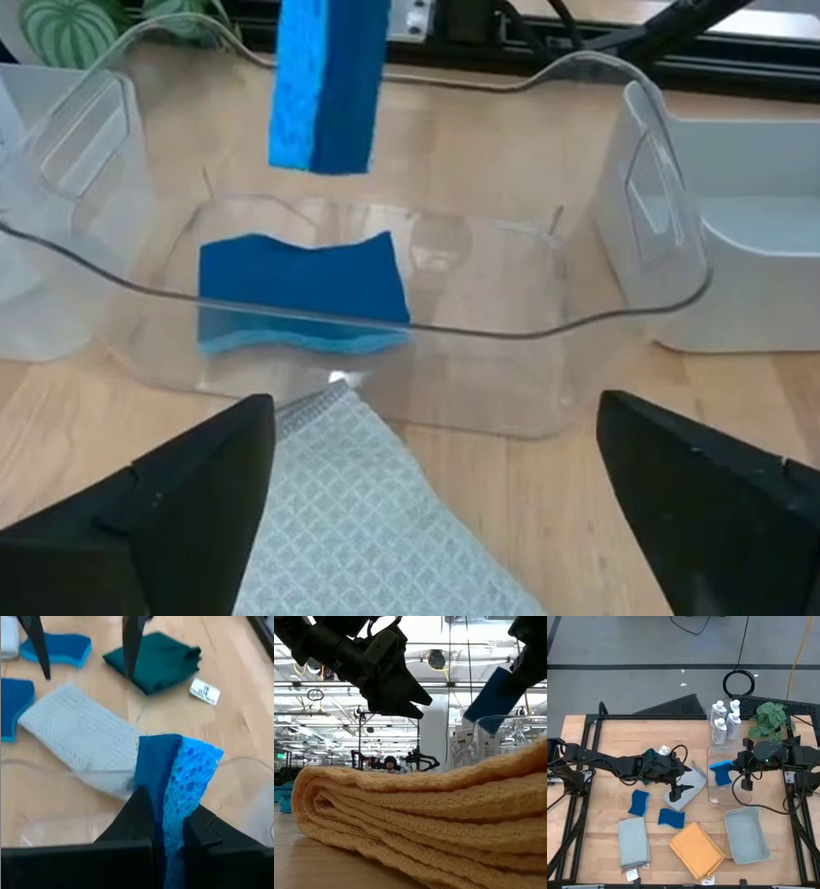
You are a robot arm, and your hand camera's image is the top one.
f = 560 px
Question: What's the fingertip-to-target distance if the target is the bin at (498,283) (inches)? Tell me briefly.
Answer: About 8.7 in.

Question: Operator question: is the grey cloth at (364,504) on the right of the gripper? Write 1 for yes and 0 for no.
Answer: 0

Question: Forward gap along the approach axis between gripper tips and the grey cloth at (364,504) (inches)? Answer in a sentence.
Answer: I'd say 3.1 in.

